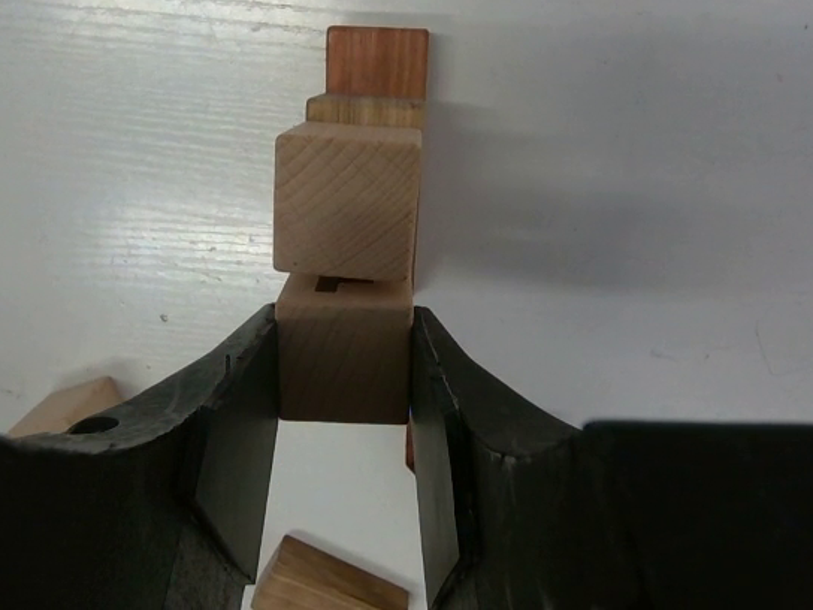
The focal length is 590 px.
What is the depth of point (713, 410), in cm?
21.2
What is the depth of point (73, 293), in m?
0.219
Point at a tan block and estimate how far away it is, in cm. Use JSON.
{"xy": [344, 329], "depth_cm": 12.8}
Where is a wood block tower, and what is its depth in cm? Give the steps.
Location: (350, 162)
Edge pixels: (273, 219), (416, 228)
Size in pixels = √((416 − 273)² + (228 − 219)²) = 143 px
Actual size ≈ 3.0 cm
Distance from the camera = focal length × actual size / size in pixels = 590 × 3.0 / 143 = 12.4 cm
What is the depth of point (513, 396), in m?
0.091
